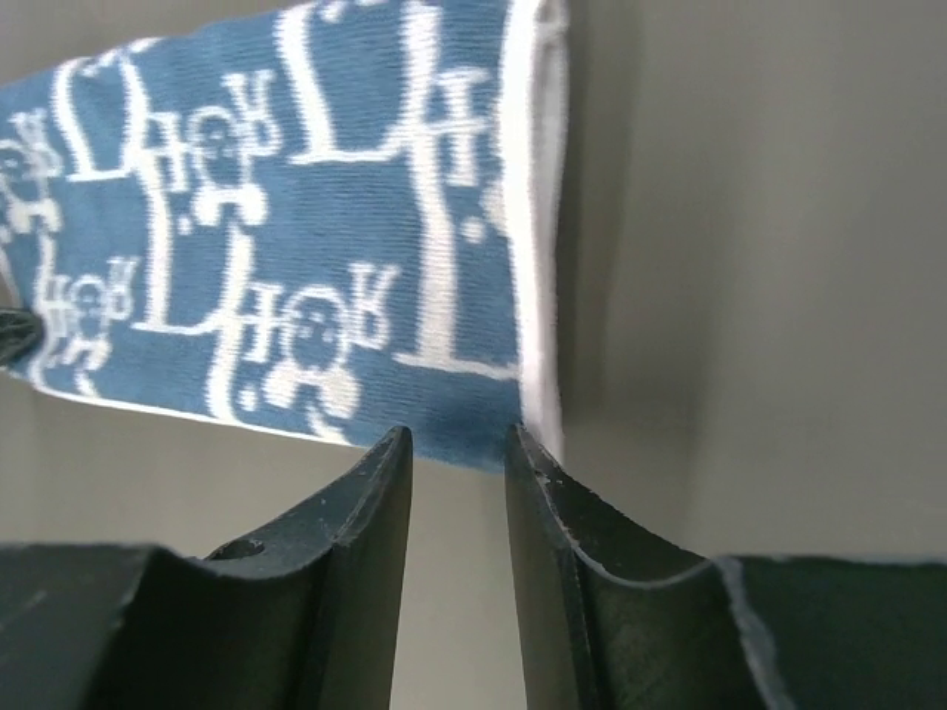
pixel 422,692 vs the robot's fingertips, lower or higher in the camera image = lower
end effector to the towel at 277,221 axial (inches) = 2.5
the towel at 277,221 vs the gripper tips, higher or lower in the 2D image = higher
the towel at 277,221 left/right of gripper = left
